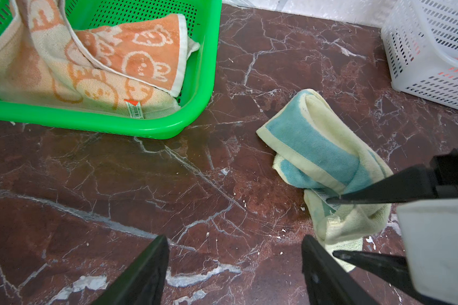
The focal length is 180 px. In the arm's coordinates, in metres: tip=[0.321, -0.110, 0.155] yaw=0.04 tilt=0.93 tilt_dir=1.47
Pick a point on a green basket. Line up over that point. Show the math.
Green basket: at (99, 4)
Spot straight below the gripper: (210, 241)
Error right in the picture ≈ -0.220 m
Error up in the picture ≈ 0.359 m
Picture right, in the arm's axes = (cos(yaw), sin(yaw)) = (cos(0.04), sin(0.04)) = (0.999, 0.040)
Picture up, in the arm's axes = (-sin(yaw), cos(yaw)) = (-0.040, 0.999)
Move = error right * picture right + error up * picture up = -0.220 * (0.999, 0.040) + 0.359 * (-0.040, 0.999) = (-0.234, 0.350) m
New position = tip + move = (0.321, -0.110) + (-0.234, 0.350) = (0.087, 0.240) m
Length of the move = sqrt((-0.234)^2 + 0.350^2) = 0.421 m
Lined up before the move (within 0.02 m)? 0.421 >= 0.02, so no
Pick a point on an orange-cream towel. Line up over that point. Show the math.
Orange-cream towel: at (104, 67)
Spot straight below the gripper: (210, 241)
Error right in the picture ≈ -0.154 m
Error up in the picture ≈ 0.195 m
Picture right, in the arm's axes = (cos(yaw), sin(yaw)) = (cos(0.04), sin(0.04)) = (0.999, 0.040)
Picture up, in the arm's axes = (-sin(yaw), cos(yaw)) = (-0.040, 0.999)
Move = error right * picture right + error up * picture up = -0.154 * (0.999, 0.040) + 0.195 * (-0.040, 0.999) = (-0.162, 0.189) m
New position = tip + move = (0.321, -0.110) + (-0.162, 0.189) = (0.159, 0.079) m
Length of the move = sqrt((-0.162)^2 + 0.189^2) = 0.249 m
Lined up before the move (within 0.02 m)? 0.249 >= 0.02, so no
